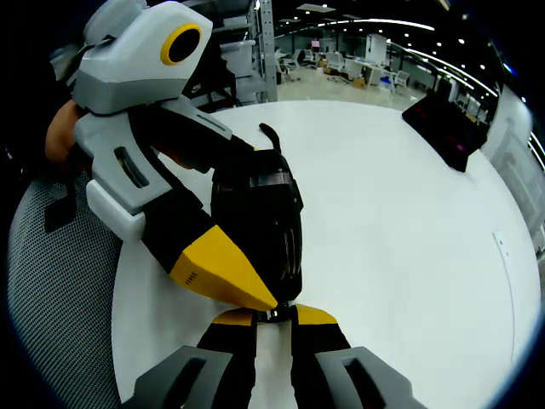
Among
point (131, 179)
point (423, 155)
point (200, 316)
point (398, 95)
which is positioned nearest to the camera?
point (131, 179)

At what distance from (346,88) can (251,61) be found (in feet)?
9.039

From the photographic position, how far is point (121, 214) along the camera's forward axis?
0.050m

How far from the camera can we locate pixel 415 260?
13.6 centimetres

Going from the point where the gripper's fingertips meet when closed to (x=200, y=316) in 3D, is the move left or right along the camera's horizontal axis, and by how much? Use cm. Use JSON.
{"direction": "left", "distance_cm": 6.6}

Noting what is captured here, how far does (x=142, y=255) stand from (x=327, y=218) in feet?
0.673

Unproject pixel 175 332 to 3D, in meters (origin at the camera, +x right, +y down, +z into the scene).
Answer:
(-0.085, 0.100, 0.114)

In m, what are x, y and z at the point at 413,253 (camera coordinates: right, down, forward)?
(0.140, 0.038, 0.140)

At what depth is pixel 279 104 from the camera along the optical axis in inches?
15.29

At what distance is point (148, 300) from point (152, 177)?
0.137 meters

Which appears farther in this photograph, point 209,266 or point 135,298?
point 135,298

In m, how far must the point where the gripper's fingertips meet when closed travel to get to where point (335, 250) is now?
0.065

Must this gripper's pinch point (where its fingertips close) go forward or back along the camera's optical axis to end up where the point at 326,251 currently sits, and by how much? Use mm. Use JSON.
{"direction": "forward", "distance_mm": 28}

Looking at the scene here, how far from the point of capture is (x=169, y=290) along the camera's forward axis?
0.454ft

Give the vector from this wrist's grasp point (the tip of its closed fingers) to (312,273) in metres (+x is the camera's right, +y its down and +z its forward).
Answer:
(0.028, -0.013, 0.018)

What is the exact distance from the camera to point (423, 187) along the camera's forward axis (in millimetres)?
190

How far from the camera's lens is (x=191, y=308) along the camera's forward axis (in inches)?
5.08

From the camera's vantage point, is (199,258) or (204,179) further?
(204,179)

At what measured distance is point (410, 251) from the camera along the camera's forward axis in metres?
0.142

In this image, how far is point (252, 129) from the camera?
0.311m

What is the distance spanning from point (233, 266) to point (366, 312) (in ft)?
0.387

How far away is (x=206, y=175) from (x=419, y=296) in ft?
0.962

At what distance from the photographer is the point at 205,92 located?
785 mm

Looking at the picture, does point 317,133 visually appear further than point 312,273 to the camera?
Yes

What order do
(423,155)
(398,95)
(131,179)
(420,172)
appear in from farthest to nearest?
(398,95) > (423,155) > (420,172) > (131,179)

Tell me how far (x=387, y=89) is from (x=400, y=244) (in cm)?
476.4

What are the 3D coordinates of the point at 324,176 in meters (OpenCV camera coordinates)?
(0.060, -0.048, 0.211)
